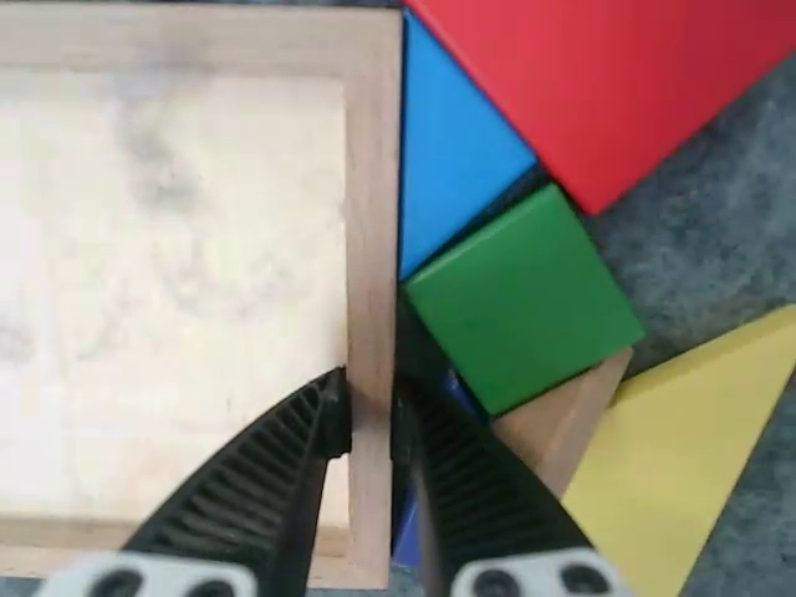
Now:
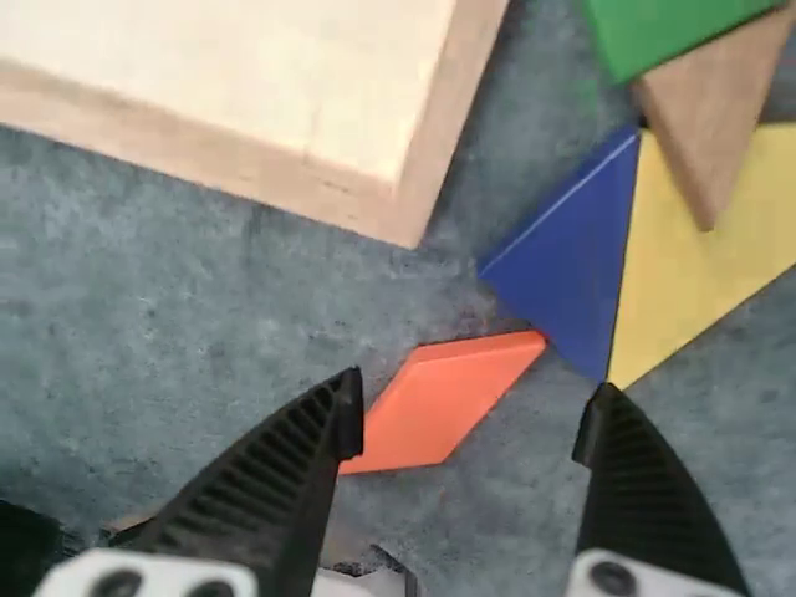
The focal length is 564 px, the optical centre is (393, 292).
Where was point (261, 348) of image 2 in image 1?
out of view
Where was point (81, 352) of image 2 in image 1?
out of view
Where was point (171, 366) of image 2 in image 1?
out of view
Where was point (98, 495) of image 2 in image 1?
out of view
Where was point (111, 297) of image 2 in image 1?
out of view
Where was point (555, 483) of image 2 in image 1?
out of view
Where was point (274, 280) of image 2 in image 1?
out of view
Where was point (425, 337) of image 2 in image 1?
out of view
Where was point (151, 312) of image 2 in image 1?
out of view
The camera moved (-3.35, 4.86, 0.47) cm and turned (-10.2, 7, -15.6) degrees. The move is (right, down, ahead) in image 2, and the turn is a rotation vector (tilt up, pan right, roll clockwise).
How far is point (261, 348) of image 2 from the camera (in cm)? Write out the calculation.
In image 1: out of view, so can't triangulate
Depth by eye ≈ 16.3 cm
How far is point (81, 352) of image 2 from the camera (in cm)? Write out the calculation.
In image 1: out of view, so can't triangulate
Depth by eye ≈ 16.5 cm
